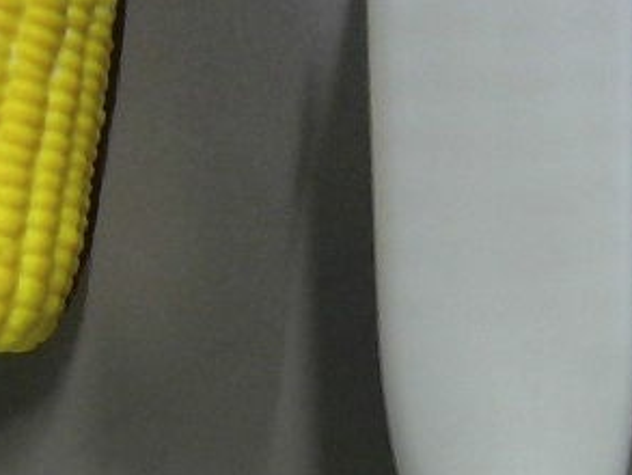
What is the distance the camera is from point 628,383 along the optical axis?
0.400 feet

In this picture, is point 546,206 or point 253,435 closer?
point 546,206

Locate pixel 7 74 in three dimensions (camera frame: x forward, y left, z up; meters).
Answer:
(0.205, 0.059, 0.031)

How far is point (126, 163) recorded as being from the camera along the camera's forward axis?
0.792ft

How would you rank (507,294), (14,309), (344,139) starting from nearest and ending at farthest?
(507,294) → (14,309) → (344,139)

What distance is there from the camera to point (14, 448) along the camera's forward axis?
241mm

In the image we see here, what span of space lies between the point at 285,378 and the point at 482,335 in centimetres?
11.4

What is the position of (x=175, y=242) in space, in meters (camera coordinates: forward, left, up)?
(0.237, 0.032, -0.002)

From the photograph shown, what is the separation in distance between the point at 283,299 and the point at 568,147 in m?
0.12

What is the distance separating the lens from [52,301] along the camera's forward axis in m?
0.22

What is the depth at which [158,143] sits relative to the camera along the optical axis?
9.44 inches

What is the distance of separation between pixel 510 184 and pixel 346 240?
0.358 ft

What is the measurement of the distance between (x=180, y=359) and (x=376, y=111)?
121 mm

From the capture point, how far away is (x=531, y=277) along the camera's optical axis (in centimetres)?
11.9

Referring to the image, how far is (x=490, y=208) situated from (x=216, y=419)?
0.419 ft

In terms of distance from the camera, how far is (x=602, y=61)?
0.398 feet

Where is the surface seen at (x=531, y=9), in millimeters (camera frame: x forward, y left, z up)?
(121, -26, 27)

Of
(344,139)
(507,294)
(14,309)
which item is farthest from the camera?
(344,139)

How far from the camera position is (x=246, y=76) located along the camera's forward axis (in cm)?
23.6

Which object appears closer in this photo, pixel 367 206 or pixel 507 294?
pixel 507 294

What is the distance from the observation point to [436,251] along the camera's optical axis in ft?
0.40

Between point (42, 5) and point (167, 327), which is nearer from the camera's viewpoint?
point (42, 5)

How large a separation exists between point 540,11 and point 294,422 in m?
0.13
